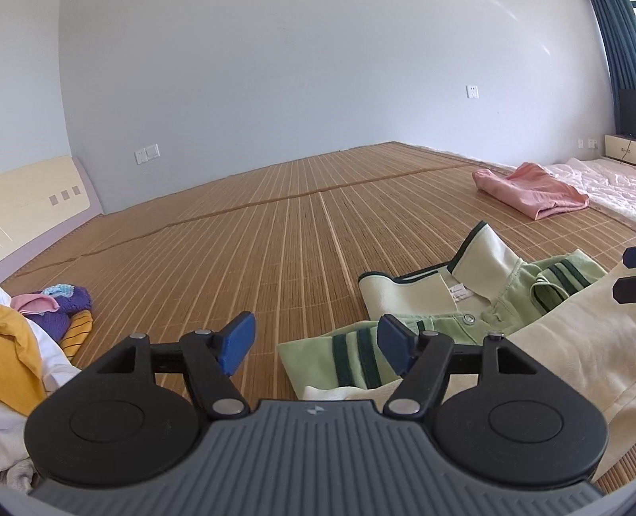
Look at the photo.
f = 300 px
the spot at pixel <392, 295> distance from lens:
272 millimetres
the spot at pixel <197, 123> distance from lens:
1532 millimetres
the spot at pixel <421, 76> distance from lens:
1501 millimetres
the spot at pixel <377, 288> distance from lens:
276 millimetres
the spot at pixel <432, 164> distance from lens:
875 millimetres
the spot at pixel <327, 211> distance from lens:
610 millimetres
